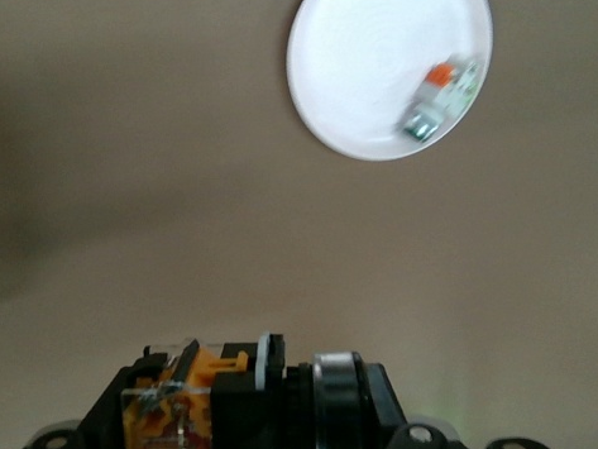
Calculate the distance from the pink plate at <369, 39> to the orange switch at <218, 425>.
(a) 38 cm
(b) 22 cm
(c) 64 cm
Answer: (a)
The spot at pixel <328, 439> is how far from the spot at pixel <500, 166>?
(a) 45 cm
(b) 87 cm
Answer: (a)
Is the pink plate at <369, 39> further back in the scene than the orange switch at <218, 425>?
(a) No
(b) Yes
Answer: (b)
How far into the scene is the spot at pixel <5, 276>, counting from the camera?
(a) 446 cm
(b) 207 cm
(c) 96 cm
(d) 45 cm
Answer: (d)
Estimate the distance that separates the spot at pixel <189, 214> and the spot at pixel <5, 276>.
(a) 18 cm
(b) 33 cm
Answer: (a)
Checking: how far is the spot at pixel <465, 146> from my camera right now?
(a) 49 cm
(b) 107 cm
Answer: (a)
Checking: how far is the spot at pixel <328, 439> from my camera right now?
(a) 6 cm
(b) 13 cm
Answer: (b)
